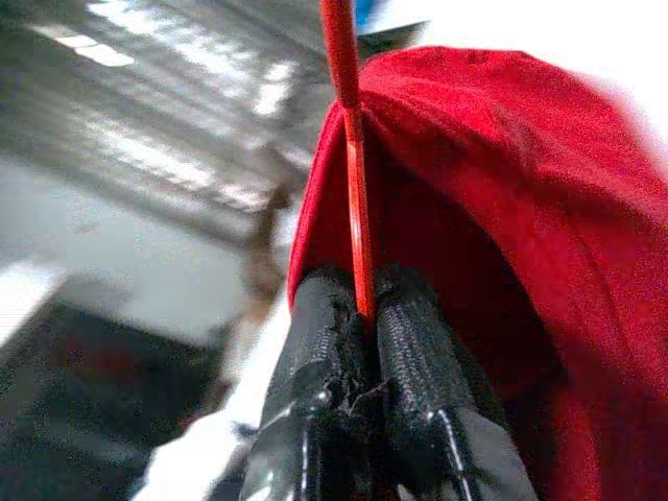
[request] I need to know: is the spot at column 374, row 425 nearer the camera than the spot at column 373, row 106 is?
[reply] yes
[request] What's the depth to the spot at column 324, row 341? Round it.
[reply] 6 centimetres
[request] distance from camera to the spot at column 410, row 347? Round it.
[reply] 6 centimetres
[request] the depth at the spot at column 618, row 84? Round it.
[reply] 22 centimetres
[request] Going by depth from the camera, is the spot at column 407, row 342 the nearer one relative to the spot at column 316, row 261?
[reply] yes
[request] How long would a straight line from the spot at column 410, row 347 to the spot at column 373, row 106 be? Round it.
[reply] 7 centimetres
